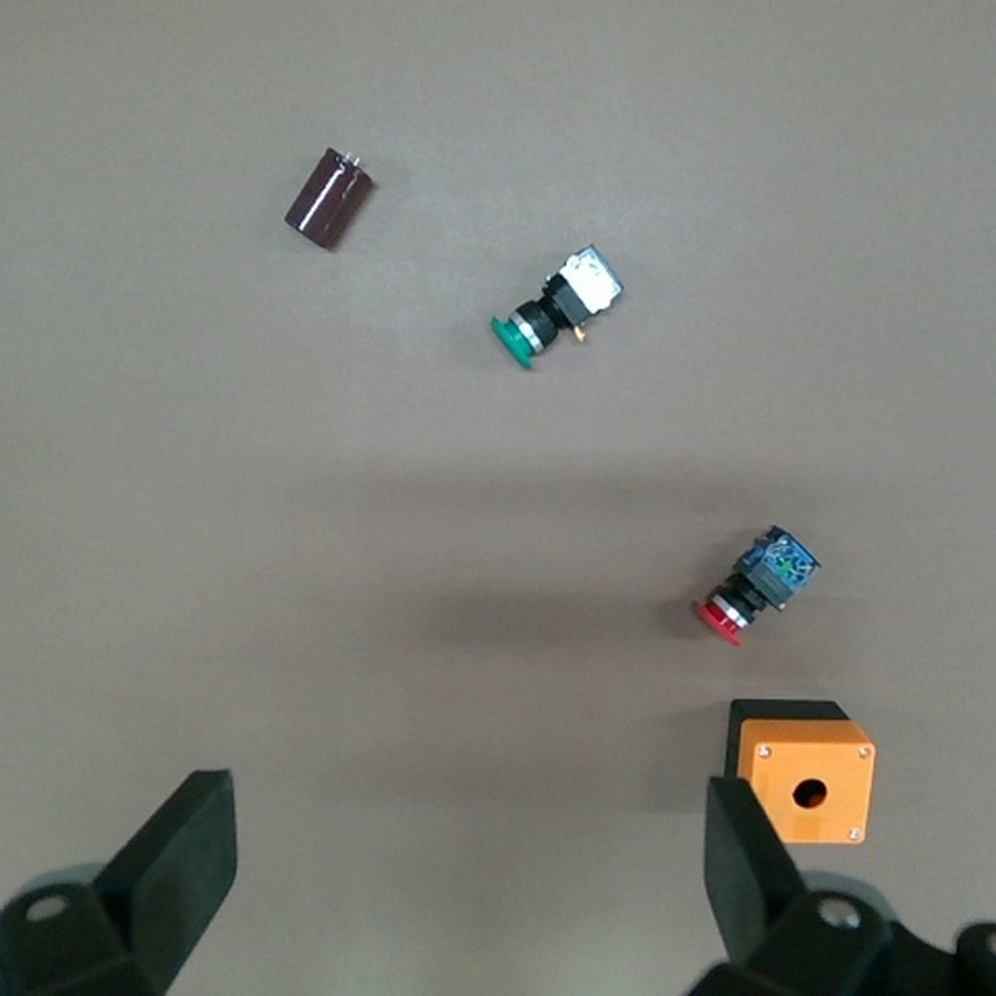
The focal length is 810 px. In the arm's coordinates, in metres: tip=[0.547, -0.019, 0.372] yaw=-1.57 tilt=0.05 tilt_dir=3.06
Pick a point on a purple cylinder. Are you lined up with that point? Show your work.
Purple cylinder: pixel (339, 185)
Where the gripper would land: (510, 495)
Gap right in the image ≈ -0.097 m
Gap up in the image ≈ 0.191 m
Image right, in the arm's axes = (cos(yaw), sin(yaw)) = (cos(-1.57), sin(-1.57)) = (0.001, -1.000)
Image up, in the arm's axes = (-sin(yaw), cos(yaw)) = (1.000, 0.001)
Move = gap right * image right + gap up * image up = -0.097 * (0.001, -1.000) + 0.191 * (1.000, 0.001) = (0.191, 0.097) m
Target = tip + move = (0.547, -0.019) + (0.191, 0.097) = (0.738, 0.078) m
Length of the move = sqrt(0.191^2 + 0.097^2) = 0.214 m
Lined up (within 0.02 m)? 0.214 >= 0.02, so no
